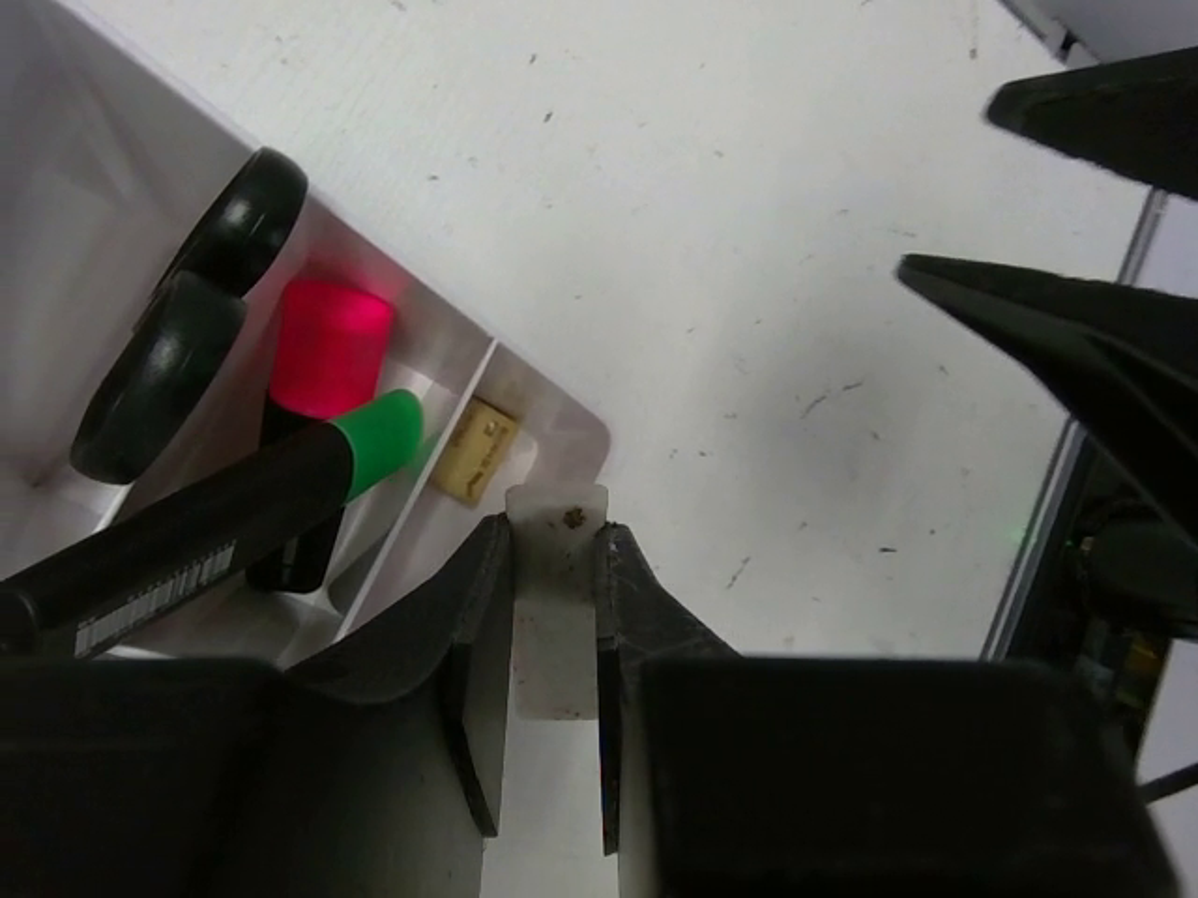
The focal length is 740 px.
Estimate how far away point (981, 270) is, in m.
0.12
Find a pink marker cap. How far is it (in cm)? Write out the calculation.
Pixel: (334, 335)
Edges: (279, 340), (381, 364)
Apparent size = sqrt((381 - 279)^2 + (364 - 340)^2) = 105 px
Real size ≈ 2.5 cm
Depth = focal length * real size / apparent size = 740 * 2.5 / 105 = 17.6 cm
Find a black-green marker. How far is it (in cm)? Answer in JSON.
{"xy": [81, 599], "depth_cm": 11.5}
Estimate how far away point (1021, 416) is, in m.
0.36
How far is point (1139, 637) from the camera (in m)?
0.38
